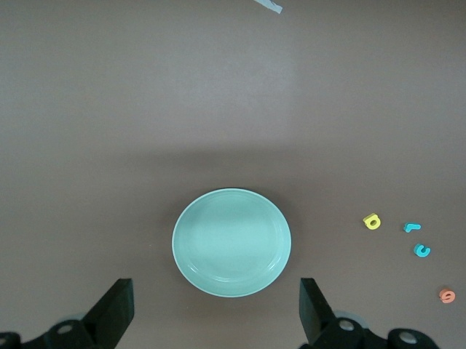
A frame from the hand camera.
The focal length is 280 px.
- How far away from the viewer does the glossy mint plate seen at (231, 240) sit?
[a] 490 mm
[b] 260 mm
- [a] 490 mm
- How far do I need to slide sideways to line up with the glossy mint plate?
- 4 mm to the right
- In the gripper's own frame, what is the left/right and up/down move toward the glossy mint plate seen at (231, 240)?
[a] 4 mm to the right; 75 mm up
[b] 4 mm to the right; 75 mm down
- [b] 4 mm to the right; 75 mm down
